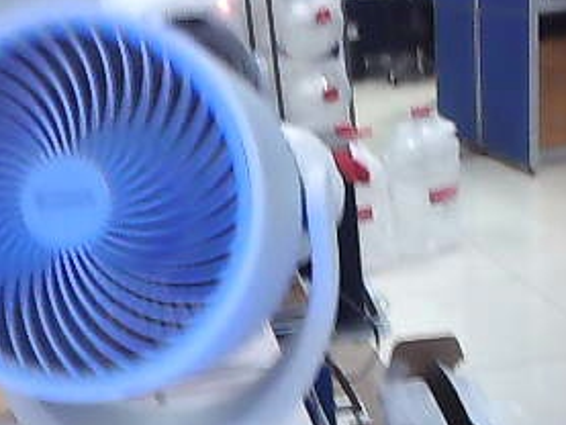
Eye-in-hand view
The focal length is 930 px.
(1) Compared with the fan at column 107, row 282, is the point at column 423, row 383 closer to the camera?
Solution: No
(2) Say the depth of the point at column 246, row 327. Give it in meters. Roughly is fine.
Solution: The distance between the lens and the point at column 246, row 327 is 0.5 m.
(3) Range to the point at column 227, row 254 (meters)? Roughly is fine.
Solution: Measured from the camera, the point at column 227, row 254 is 0.4 m away.
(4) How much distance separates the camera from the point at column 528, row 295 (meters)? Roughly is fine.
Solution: The distance between the lens and the point at column 528, row 295 is 2.9 m.
